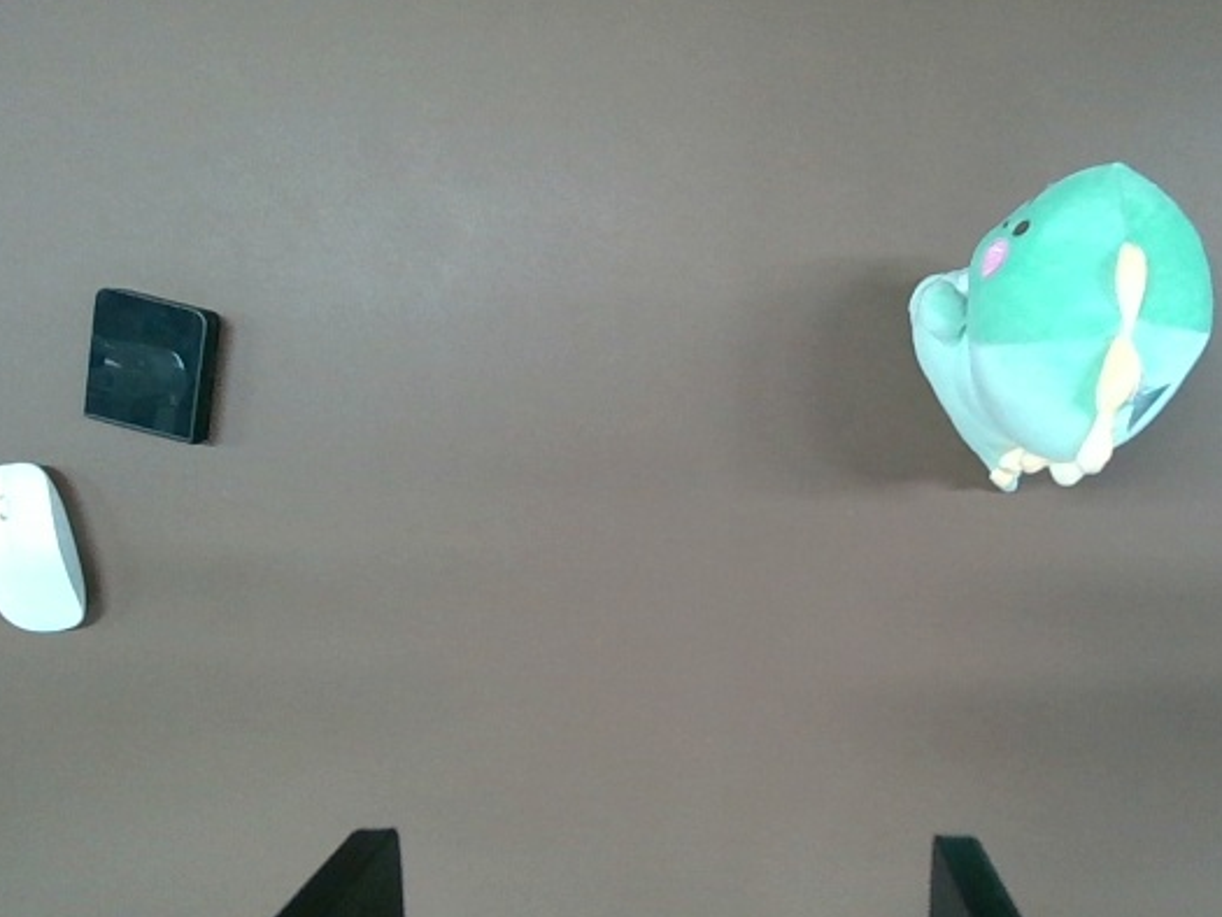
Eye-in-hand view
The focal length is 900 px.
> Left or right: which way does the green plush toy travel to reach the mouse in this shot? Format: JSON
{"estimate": "left"}
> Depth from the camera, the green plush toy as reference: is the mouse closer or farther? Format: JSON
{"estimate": "farther"}
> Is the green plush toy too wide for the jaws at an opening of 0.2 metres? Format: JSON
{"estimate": false}
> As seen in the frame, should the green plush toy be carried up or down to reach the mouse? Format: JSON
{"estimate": "down"}
